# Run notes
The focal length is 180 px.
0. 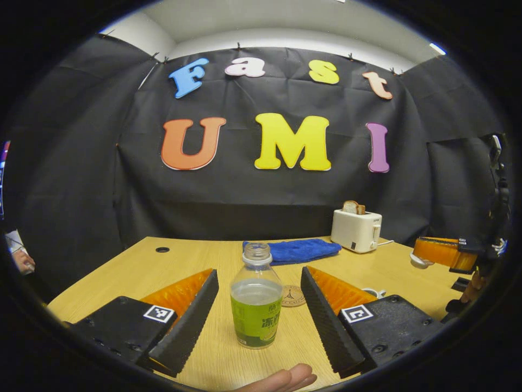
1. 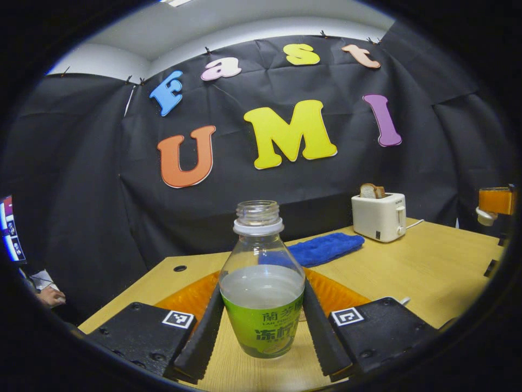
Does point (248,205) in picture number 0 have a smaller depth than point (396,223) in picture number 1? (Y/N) N.
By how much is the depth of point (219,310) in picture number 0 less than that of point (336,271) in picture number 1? 10.6 cm.
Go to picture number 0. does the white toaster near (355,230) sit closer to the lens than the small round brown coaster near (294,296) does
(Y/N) N.
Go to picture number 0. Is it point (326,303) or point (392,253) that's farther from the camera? Point (392,253).
